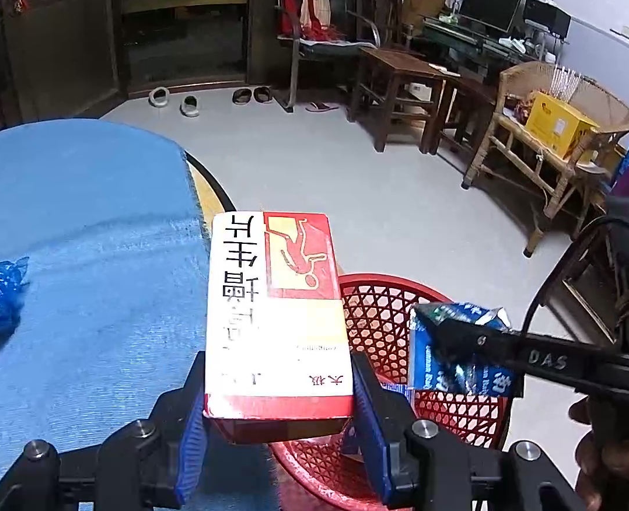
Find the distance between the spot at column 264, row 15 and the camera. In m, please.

2.11

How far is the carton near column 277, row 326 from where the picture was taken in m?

0.11

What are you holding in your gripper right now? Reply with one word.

Box

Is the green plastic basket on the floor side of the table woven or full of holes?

The basket is red, not green, and it is full of holes.

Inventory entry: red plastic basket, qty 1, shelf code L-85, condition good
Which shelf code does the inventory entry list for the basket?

Shelf code L-85

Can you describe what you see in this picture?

A gripper is in a room with a blue-covered table, a red plastic basket, wooden furniture, and shoes on the floor, and a box with Chinese characters is between its jaws.

